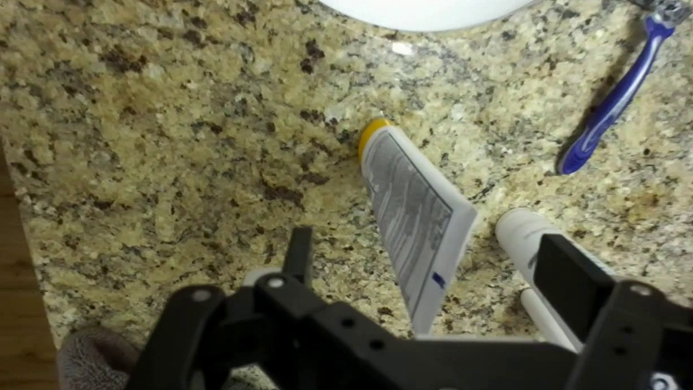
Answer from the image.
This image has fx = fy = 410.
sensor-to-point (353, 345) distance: 83 millimetres
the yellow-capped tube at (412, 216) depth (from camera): 177 millimetres
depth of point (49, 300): 330 millimetres
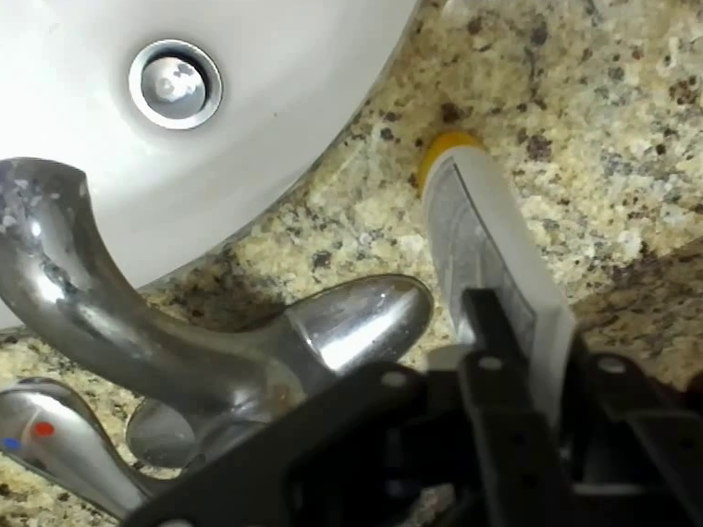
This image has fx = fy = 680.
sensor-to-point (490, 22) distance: 247 millimetres
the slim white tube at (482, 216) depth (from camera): 174 millimetres
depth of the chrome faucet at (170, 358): 236 millimetres
